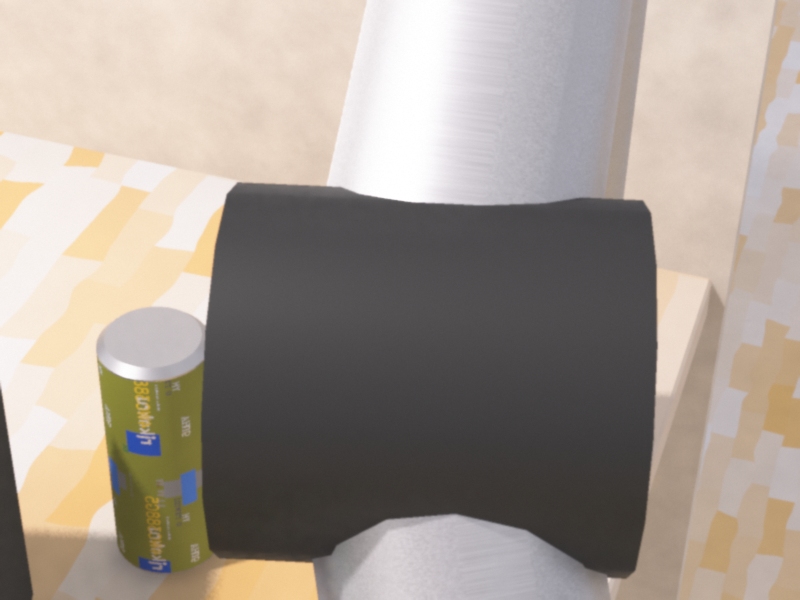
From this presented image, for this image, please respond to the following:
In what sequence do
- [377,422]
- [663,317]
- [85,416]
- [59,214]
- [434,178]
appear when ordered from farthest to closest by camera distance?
[59,214] → [663,317] → [85,416] → [434,178] → [377,422]

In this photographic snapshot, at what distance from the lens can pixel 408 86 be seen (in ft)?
1.274

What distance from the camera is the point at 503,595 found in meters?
0.357

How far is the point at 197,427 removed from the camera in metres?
0.844

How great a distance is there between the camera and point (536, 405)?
0.348 meters

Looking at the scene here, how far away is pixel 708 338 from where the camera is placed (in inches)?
44.26

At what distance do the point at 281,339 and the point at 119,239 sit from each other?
78.4 cm

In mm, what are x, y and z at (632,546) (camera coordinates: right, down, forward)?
(47, 49, 362)

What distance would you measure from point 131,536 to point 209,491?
21.25 inches

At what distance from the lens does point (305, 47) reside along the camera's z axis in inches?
43.03

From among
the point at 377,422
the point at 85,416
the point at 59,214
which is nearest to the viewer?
the point at 377,422

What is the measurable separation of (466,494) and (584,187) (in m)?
0.077

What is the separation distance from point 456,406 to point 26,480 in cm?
63.9

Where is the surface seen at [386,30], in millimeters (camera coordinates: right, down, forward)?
(-3, -60, 401)

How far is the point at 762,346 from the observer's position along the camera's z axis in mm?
2205

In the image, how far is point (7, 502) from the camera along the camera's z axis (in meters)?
0.823

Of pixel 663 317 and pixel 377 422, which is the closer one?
pixel 377 422

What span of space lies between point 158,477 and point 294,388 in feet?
1.689

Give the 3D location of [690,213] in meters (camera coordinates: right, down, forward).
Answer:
(0.173, -0.052, 1.074)

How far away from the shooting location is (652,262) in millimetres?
356

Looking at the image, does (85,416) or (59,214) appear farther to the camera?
(59,214)

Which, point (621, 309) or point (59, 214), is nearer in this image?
point (621, 309)

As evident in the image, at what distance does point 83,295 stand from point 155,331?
250 millimetres
